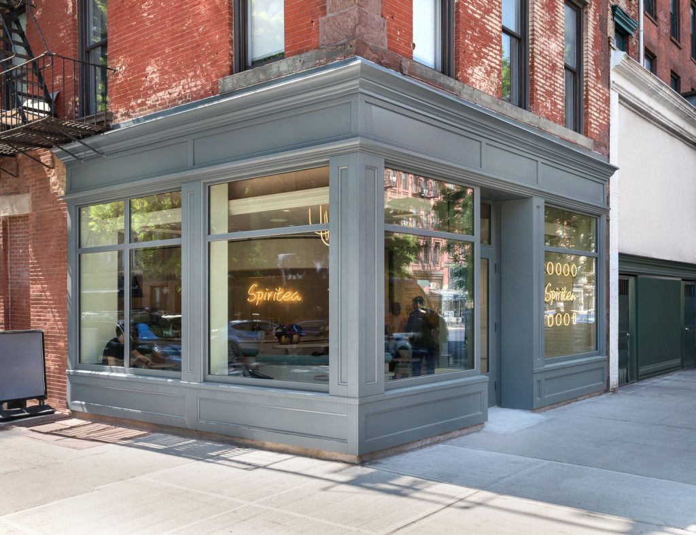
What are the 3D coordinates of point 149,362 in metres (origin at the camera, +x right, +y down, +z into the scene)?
(-2.73, 1.31, 9.56)

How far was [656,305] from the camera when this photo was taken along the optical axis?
15203 millimetres

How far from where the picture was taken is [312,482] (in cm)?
666

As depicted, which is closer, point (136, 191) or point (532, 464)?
point (532, 464)

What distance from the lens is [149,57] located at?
380 inches

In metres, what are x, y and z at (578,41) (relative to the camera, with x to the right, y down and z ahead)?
(4.08, -4.00, 12.32)

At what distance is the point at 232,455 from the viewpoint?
780 cm

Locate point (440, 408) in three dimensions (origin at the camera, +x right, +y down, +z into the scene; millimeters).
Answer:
(1106, 1694, 8375)

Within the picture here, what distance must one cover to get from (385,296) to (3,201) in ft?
25.1

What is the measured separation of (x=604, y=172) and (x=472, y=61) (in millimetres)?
4355

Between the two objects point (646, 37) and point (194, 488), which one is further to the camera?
point (646, 37)

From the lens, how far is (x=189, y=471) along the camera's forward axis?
7.15m

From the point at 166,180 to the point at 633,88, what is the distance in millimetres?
9709

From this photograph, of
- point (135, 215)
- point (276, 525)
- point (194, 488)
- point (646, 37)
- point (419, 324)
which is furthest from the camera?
point (646, 37)

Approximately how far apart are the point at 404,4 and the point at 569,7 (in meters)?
5.29

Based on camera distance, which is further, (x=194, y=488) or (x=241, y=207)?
(x=241, y=207)

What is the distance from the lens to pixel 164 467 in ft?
24.1

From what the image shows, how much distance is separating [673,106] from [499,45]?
296 inches

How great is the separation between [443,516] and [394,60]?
4.93m

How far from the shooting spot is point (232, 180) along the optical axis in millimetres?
8562

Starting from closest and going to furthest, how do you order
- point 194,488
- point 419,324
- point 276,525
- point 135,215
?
point 276,525
point 194,488
point 419,324
point 135,215

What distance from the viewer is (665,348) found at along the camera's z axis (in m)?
15.7

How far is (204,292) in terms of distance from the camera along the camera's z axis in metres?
8.78
